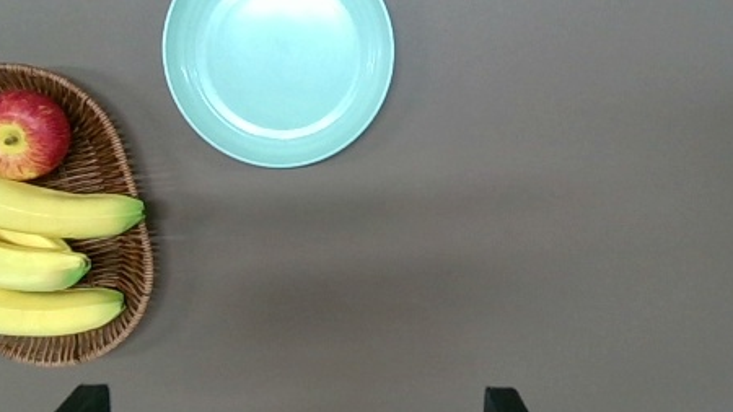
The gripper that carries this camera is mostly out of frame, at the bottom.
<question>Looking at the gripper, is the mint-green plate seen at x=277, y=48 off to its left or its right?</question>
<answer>left</answer>
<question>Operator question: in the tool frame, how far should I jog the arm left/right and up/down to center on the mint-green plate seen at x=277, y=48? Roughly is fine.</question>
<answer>4 centimetres left / 13 centimetres up</answer>
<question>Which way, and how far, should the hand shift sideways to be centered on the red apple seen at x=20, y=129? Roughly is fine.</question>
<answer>25 centimetres left</answer>
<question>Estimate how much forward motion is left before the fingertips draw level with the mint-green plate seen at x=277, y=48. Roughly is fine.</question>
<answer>40 centimetres</answer>
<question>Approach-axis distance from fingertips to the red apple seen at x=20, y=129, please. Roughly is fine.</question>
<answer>35 centimetres</answer>
